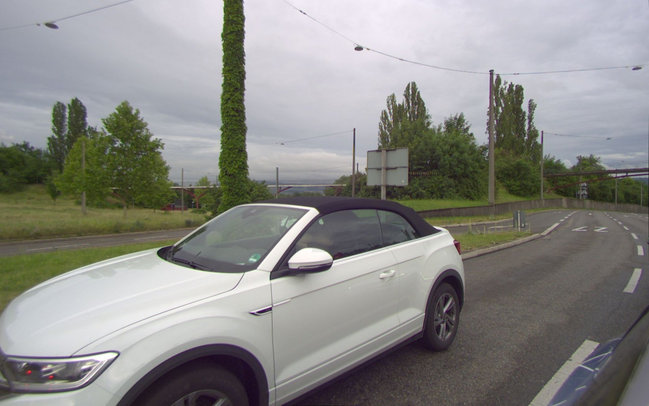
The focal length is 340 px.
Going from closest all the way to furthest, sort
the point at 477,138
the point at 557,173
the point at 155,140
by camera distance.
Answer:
1. the point at 155,140
2. the point at 477,138
3. the point at 557,173

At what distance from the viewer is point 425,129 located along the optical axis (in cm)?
3491

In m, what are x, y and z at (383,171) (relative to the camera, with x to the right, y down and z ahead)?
(2.65, -1.13, 14.06)

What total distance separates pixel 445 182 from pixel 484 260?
25.2 meters

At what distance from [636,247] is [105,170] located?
3582cm

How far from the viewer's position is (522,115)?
77.8m

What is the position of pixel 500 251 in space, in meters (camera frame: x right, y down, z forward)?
(5.51, 1.54, 10.28)

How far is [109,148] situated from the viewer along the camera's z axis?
2864 centimetres

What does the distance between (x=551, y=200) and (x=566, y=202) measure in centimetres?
1287

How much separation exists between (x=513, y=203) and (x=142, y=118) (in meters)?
37.0

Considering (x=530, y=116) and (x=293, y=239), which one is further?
(x=530, y=116)

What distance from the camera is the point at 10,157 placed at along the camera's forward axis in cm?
7937

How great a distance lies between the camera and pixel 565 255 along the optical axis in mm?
9010

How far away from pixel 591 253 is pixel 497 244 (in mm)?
2400

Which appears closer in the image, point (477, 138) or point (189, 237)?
point (189, 237)

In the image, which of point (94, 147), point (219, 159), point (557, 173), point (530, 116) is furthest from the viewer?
point (530, 116)

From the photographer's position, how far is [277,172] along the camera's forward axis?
1652cm

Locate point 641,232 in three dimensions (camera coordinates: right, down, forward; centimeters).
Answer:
(1523, 154, 1592)

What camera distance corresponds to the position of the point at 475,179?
108 ft

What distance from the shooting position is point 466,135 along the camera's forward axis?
110 feet

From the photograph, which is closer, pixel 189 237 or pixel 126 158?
pixel 189 237

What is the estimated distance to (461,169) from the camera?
106ft

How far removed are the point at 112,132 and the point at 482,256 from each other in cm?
3001
